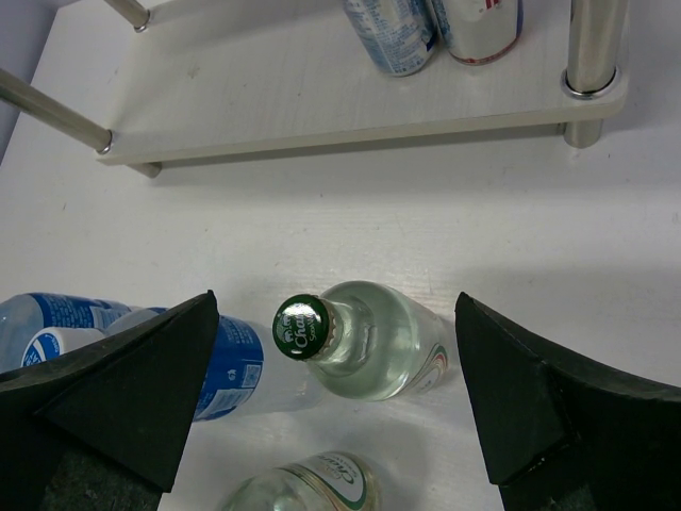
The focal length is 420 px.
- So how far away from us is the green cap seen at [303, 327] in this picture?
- 17.0 centimetres
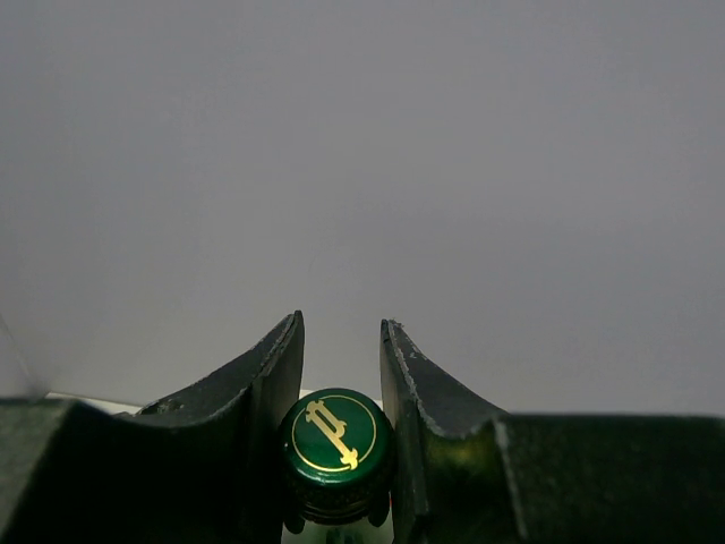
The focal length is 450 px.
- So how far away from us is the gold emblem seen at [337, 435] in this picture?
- 9.6 centimetres
